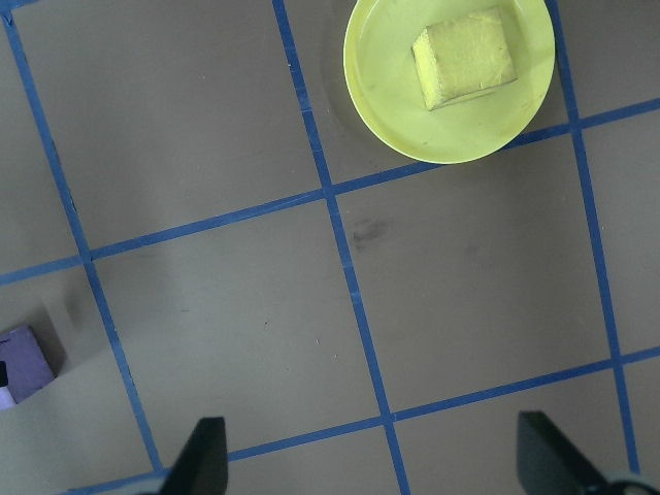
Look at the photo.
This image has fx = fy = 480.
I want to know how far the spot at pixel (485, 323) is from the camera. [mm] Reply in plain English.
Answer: In this image, the depth of the spot at pixel (485, 323) is roughly 471 millimetres.
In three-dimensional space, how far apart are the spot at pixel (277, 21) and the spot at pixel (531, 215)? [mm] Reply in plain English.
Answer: The vector from the spot at pixel (277, 21) to the spot at pixel (531, 215) has a length of 295 millimetres.
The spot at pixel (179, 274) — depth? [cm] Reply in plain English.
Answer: The z-distance from the camera to the spot at pixel (179, 274) is 46.3 centimetres.
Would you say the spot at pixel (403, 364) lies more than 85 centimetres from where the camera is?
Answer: Nope.
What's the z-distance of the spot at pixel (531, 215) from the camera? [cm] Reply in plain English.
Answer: The spot at pixel (531, 215) has a depth from the camera of 45.4 centimetres.
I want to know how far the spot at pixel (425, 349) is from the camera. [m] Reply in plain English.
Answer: Relative to the camera, the spot at pixel (425, 349) sits at a depth of 0.475 metres.
